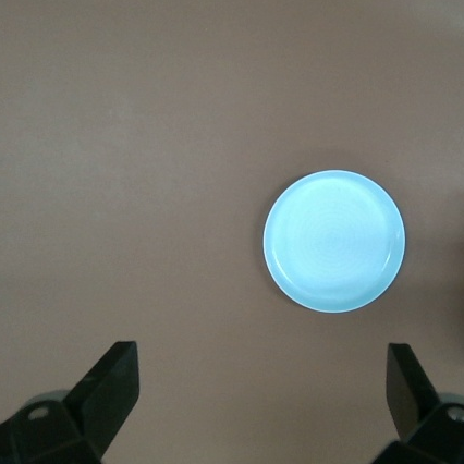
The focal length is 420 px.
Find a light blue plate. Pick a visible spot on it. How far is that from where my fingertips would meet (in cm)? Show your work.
Where the fingertips would meet: at (262, 366), depth ≈ 16.4 cm
Light blue plate: at (334, 240), depth ≈ 56.5 cm
Forward = object depth − fingertip depth = 56.5 − 16.4 = 40.1 cm
Right of the fingertips ≈ 7.2 cm
Down from the fingertips ≈ -1.8 cm
Distance = √(forward² + right² + down²) = √(40.1² + 7.2² + (-1.8)²) = 40.8 cm
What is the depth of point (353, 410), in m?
0.575
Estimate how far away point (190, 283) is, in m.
0.558
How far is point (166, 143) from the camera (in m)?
0.553
